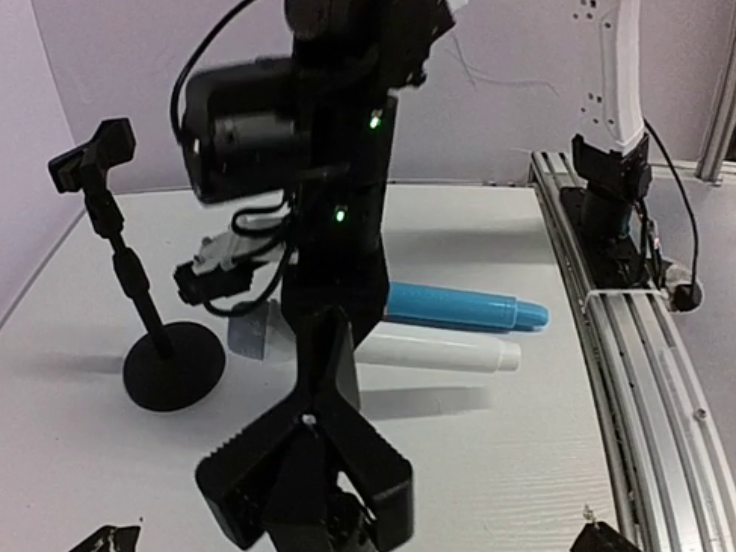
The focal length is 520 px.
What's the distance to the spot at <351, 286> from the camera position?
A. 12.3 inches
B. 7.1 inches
A. 12.3 inches
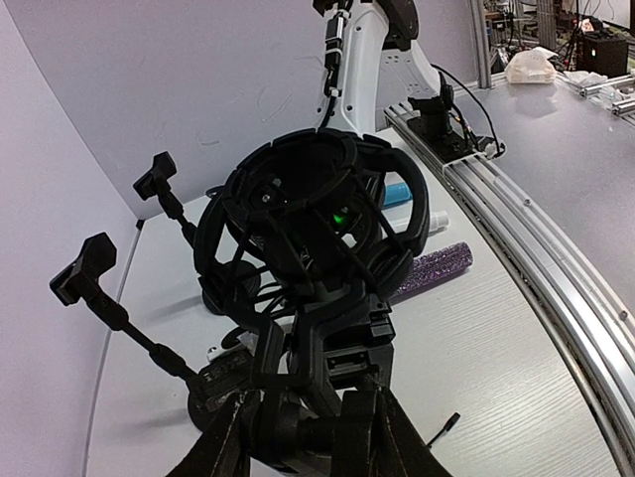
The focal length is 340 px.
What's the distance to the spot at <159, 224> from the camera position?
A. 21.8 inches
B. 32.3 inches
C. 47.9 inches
B. 32.3 inches
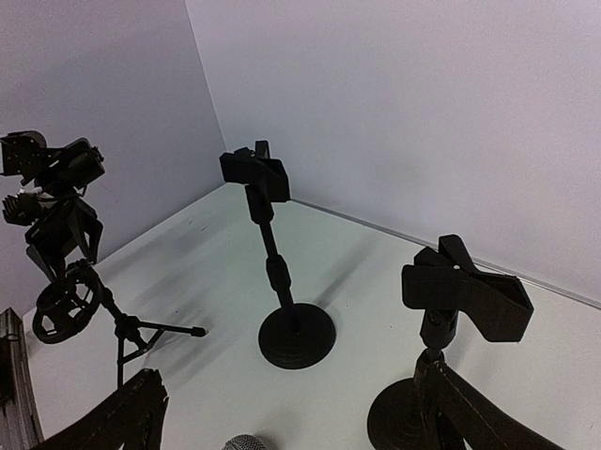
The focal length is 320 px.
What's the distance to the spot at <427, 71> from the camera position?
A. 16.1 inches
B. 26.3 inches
A. 16.1 inches
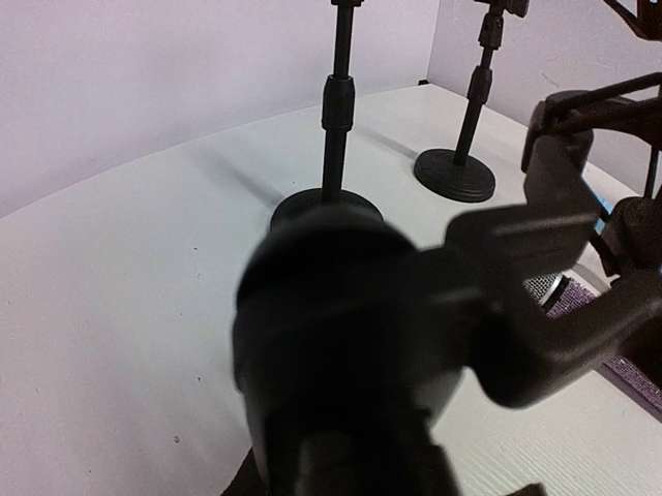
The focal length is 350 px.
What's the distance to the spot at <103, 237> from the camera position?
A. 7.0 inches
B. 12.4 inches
B. 12.4 inches
